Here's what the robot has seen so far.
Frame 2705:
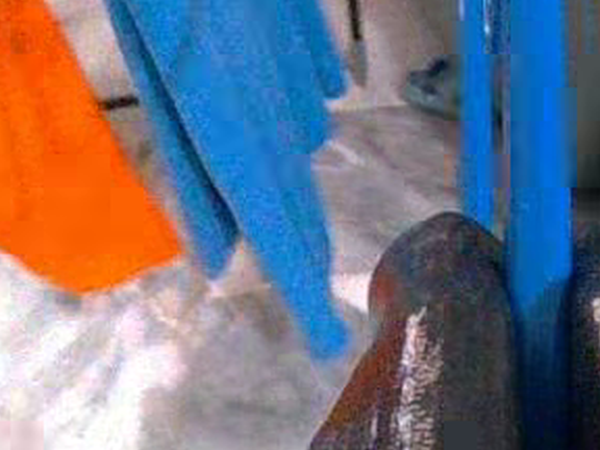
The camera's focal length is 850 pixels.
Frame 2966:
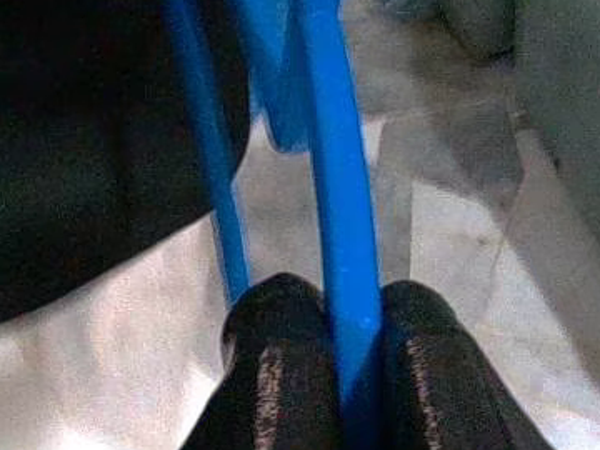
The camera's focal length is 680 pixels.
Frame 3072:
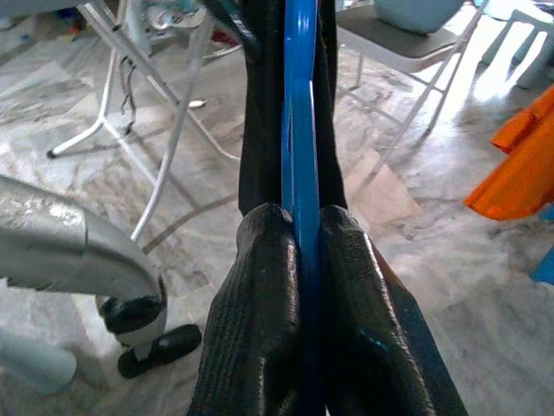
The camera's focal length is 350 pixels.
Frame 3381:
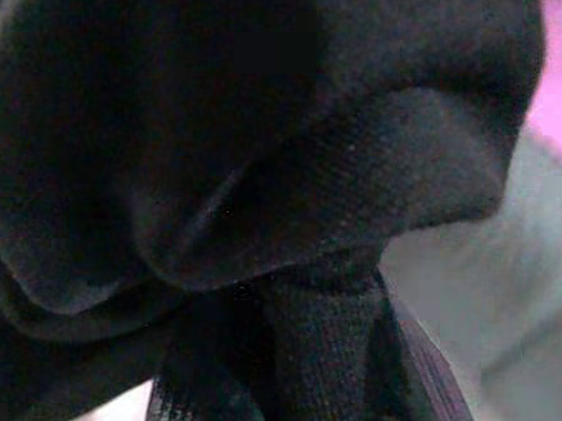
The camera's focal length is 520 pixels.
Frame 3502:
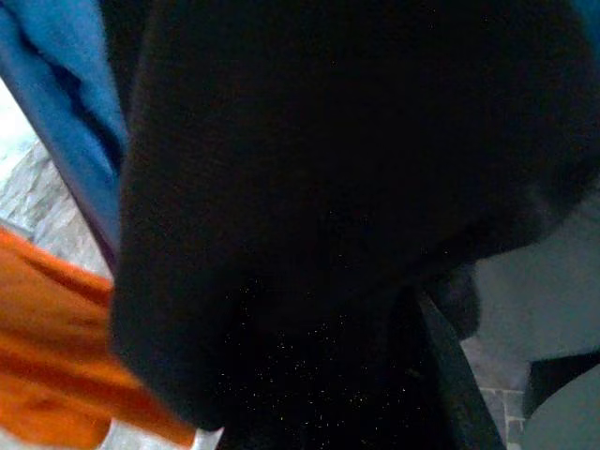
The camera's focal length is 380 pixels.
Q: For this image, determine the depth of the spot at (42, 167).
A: About 947 mm.
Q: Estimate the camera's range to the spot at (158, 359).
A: About 61 mm.
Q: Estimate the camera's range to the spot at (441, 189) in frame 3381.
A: About 56 mm.
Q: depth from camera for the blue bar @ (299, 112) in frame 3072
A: About 95 mm.
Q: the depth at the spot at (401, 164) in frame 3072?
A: About 1211 mm.
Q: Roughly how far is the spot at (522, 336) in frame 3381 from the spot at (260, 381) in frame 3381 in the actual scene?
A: About 660 mm.
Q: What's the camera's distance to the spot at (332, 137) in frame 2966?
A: About 91 mm.
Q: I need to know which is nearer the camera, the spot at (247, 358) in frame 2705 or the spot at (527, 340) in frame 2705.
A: The spot at (527, 340) in frame 2705.
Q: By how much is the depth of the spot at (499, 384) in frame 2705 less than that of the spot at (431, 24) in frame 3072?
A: 936 mm.
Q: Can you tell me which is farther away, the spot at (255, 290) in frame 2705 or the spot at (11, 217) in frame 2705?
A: The spot at (255, 290) in frame 2705.
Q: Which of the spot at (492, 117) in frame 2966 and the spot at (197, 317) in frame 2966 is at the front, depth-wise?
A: The spot at (197, 317) in frame 2966.
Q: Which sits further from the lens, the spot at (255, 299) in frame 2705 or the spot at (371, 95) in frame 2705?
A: The spot at (371, 95) in frame 2705.
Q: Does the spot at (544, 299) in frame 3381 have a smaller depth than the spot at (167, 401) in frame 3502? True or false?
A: False.
